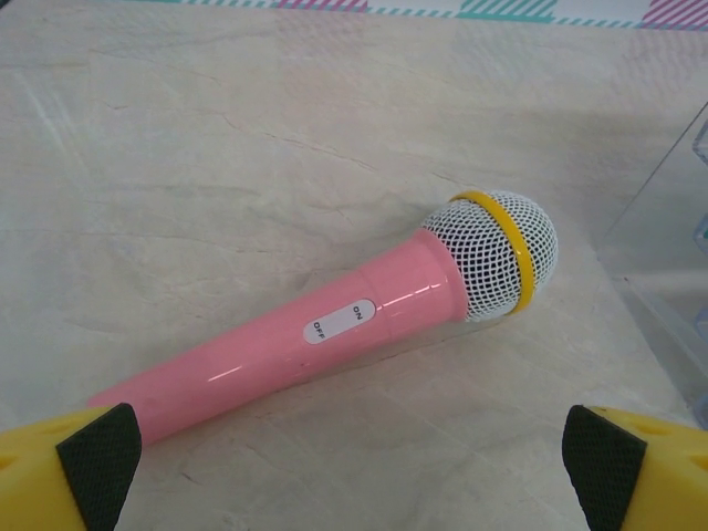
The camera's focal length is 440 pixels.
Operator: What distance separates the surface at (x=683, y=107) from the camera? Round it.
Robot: 30 centimeters
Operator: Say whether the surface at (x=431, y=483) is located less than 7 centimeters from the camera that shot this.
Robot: No
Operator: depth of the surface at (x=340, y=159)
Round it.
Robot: 25 centimeters
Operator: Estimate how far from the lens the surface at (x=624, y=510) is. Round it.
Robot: 7 centimeters
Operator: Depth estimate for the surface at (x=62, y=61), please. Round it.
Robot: 30 centimeters
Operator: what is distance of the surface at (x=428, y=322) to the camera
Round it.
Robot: 16 centimeters
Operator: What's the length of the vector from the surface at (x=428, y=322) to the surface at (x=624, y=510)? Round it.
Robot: 9 centimeters
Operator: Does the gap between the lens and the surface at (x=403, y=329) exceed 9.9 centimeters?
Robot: Yes
